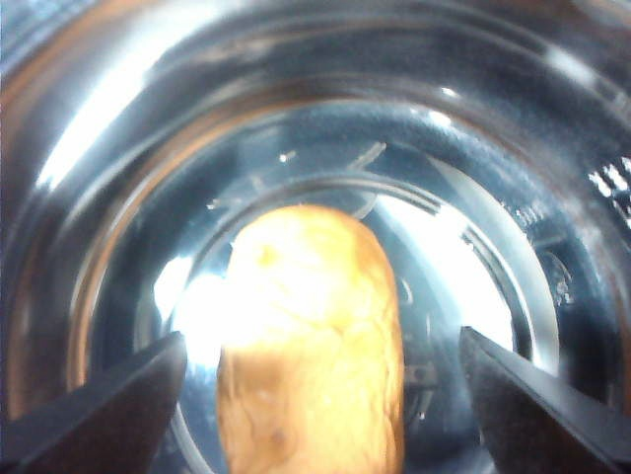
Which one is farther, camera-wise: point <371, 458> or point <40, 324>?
point <40, 324>
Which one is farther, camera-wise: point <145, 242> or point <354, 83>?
point <145, 242>
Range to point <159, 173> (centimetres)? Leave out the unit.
15.5
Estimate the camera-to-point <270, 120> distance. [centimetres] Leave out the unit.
15.5
